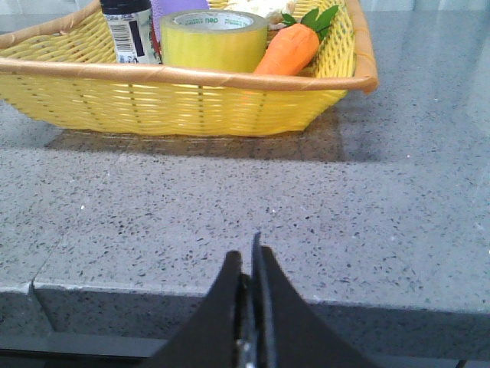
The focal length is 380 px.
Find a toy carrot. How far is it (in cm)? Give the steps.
Location: (293, 47)
Edges: (279, 30), (317, 50)
Size in the image = sqrt((317 - 279)^2 + (50 - 30)^2) = 43 px
Real size ≈ 4.1 cm
Distance from the camera = focal length * real size / size in the image = 380 * 4.1 / 43 = 36.2 cm
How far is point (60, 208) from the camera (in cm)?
23.1
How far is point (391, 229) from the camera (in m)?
0.209
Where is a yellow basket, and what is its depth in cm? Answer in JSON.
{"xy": [62, 77], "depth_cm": 24.5}
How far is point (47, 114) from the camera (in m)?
0.287
